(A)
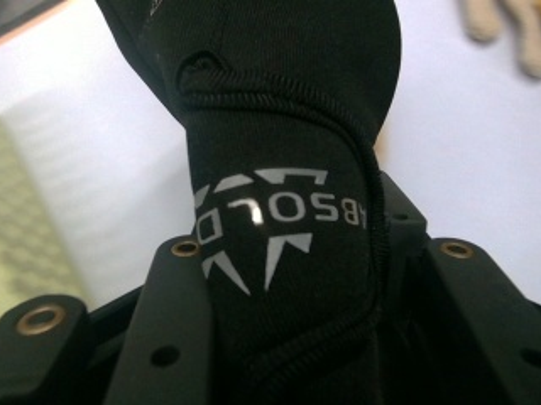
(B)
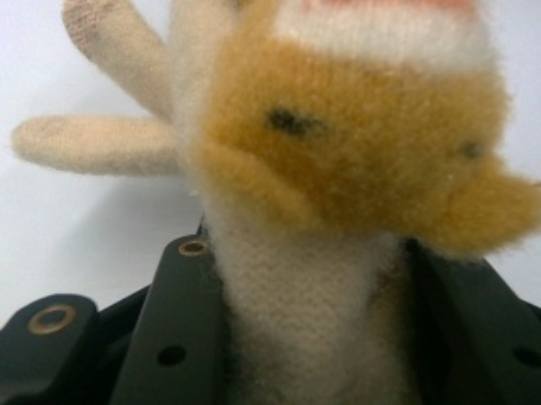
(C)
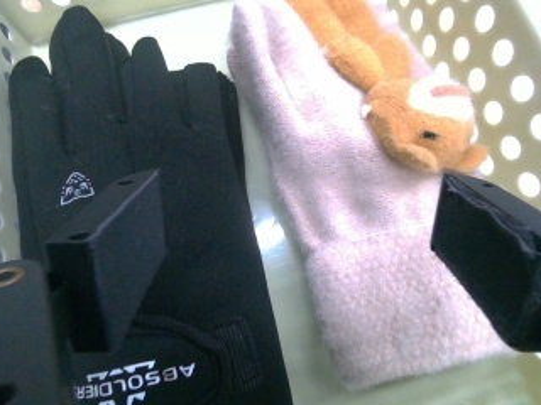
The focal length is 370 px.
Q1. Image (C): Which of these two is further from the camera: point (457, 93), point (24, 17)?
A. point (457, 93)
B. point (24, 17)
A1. B

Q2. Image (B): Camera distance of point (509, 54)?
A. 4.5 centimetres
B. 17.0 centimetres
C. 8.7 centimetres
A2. B

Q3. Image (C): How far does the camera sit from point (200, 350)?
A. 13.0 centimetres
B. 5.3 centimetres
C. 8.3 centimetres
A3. A

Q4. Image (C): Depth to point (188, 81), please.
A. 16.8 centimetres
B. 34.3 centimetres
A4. A

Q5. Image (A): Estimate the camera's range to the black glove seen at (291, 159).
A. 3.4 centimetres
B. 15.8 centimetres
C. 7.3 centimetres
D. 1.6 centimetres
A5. C

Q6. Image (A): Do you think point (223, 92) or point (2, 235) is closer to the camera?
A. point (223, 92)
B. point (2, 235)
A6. A

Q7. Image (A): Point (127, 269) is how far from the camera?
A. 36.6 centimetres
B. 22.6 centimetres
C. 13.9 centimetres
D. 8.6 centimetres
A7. B

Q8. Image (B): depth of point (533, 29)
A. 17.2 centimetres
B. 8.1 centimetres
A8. A

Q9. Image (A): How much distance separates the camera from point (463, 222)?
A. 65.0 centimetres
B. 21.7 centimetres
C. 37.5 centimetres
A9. B

